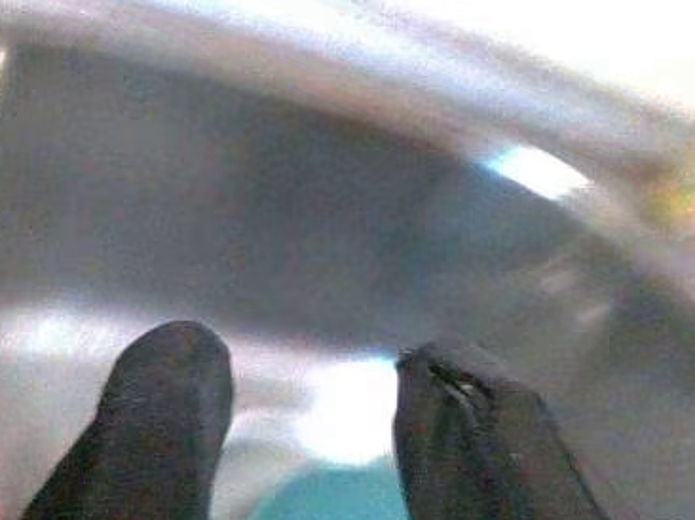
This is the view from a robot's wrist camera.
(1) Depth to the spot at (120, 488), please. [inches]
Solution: 2.5 inches
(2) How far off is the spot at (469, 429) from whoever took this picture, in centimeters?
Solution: 7.8 centimeters
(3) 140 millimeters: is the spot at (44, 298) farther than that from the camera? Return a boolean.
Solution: true
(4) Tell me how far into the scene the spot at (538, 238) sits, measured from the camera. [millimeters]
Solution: 379 millimeters
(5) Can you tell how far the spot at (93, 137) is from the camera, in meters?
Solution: 0.301 meters
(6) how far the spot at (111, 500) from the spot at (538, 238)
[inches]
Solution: 13.2 inches
